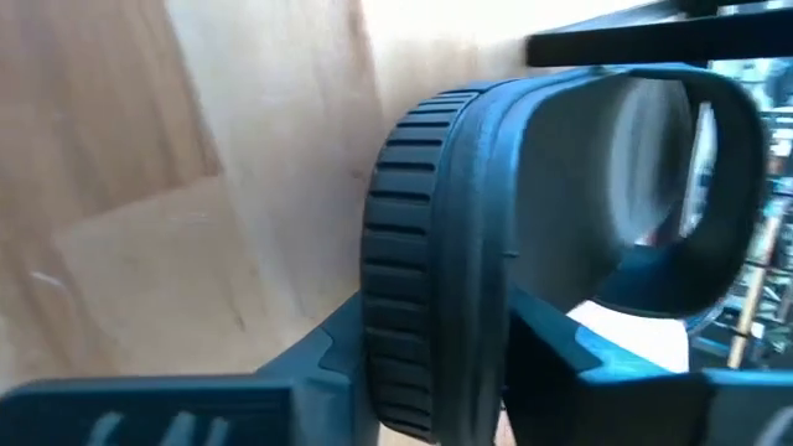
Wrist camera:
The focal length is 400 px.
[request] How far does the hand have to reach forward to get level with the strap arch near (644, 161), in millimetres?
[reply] About 106 millimetres
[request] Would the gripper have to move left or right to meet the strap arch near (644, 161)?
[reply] Right
